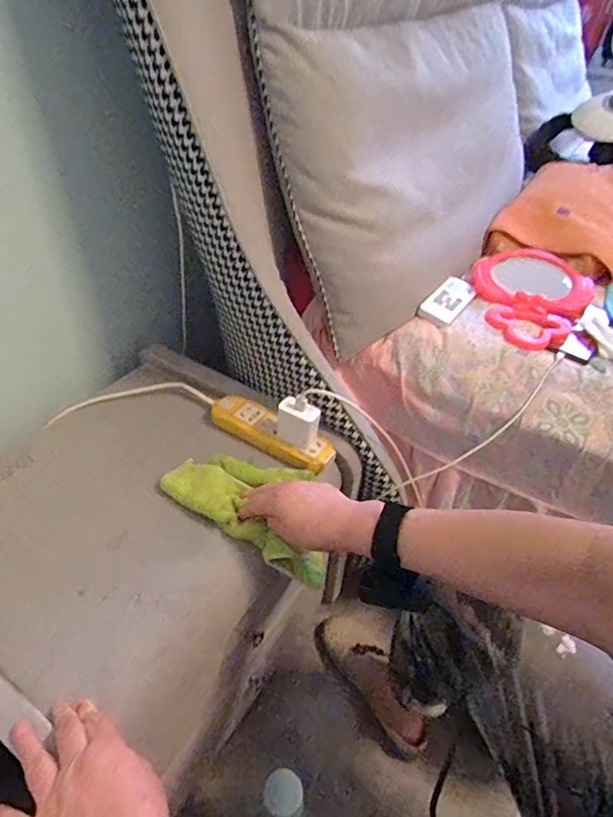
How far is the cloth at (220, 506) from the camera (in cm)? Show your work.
Endpoints: (163, 475), (325, 581)
True span ≈ 23.2 cm
Span in pixels = √((325 - 163)² + (581 - 475)²) = 194 px
Focal length ≈ 510 px
Depth = focal length · true span / span in pixels = 510 · 23.2 / 194 = 61.0 cm
